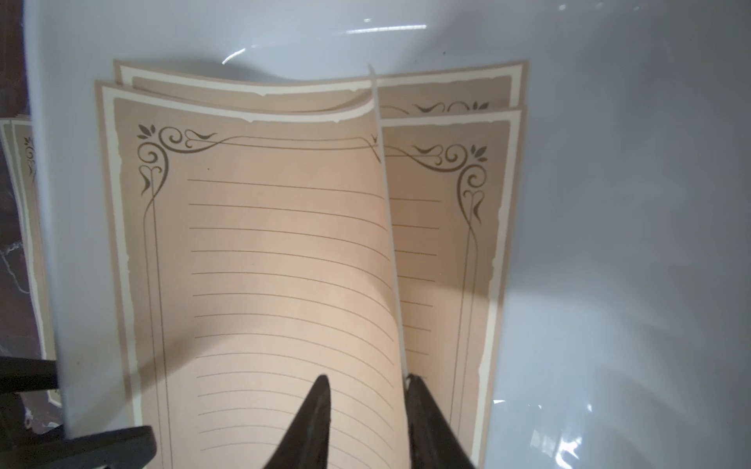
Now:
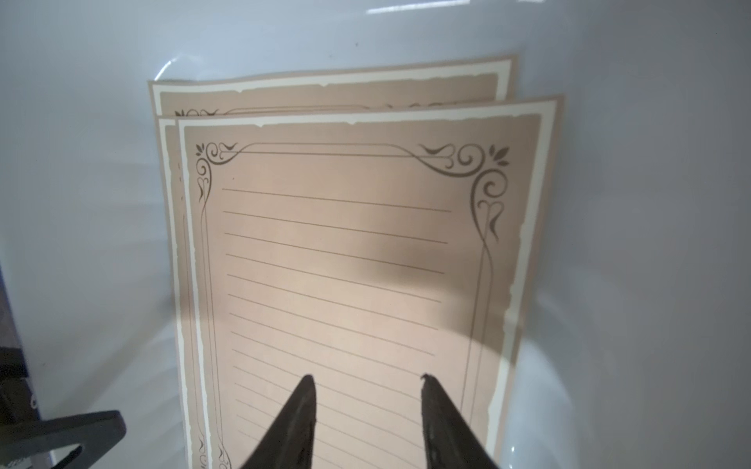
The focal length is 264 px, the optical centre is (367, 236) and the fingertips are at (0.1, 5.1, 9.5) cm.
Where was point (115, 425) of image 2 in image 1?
[147, 442]
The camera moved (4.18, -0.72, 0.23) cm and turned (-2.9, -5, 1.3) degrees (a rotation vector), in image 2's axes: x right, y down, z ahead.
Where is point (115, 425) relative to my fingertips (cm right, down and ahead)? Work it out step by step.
Match in image 1: (147, 442)
Lens distortion: small
With the camera's turn undone = (147, 442) rotated by (2.9, 5, -1.3) degrees = (194, 414)
Shift in x = 194 − 115 = 79 px
Pixels from centre = 194 − 367 = -173 px
Depth = (focal length × move right − pixels from centre × move ahead) / shift = (264 × 4.18 − (-173) × 0.23) / 79 = (1103.52 − (-39.79)) / 79 = 1143.31 / 79 = 14.5 cm
Right of the camera ≈ -13.8 cm
Down from the camera ≈ 9.7 cm
Offset = (right, down, depth) − fingertips = (-13.8, 9.7, 14.5) − (0.1, 5.1, 9.5) = (-13.9, 4.6, 5.0) cm
Between the fingers? no
